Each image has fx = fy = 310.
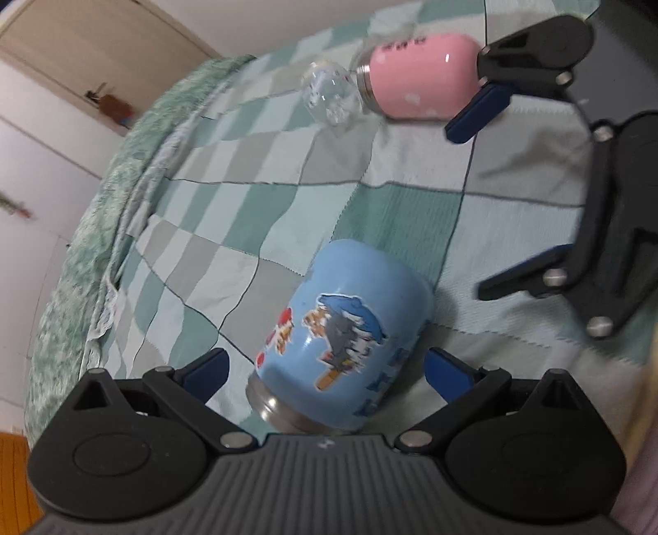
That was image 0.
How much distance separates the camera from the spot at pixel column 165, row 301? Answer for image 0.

approx. 44.5 cm

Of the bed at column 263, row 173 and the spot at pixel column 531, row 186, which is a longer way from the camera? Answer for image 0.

the bed at column 263, row 173

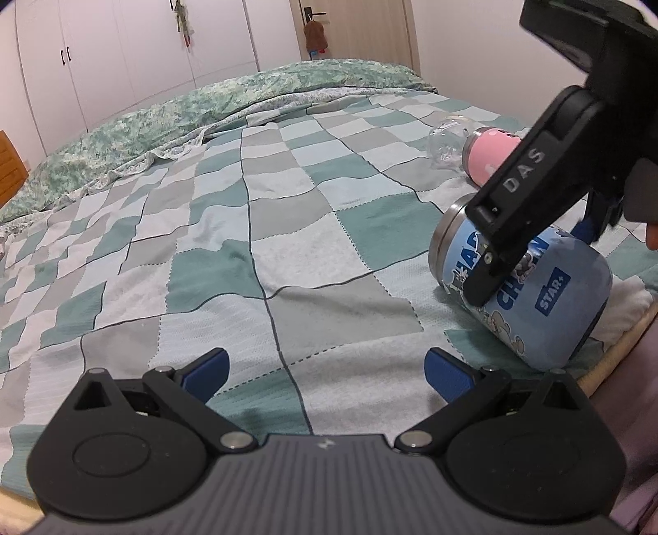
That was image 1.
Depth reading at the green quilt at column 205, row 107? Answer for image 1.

approx. 80.8 cm

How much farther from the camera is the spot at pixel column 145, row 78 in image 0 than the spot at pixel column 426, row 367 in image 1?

131.0 cm

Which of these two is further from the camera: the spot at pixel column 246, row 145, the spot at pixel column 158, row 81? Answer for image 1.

the spot at pixel column 158, row 81

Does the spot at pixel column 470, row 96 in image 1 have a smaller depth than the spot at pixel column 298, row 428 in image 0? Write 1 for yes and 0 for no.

0

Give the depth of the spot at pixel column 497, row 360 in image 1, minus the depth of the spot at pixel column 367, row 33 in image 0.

-22.1 cm

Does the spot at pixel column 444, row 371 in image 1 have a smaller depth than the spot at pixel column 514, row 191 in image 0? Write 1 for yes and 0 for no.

1

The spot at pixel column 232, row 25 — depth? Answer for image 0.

approx. 145.9 cm

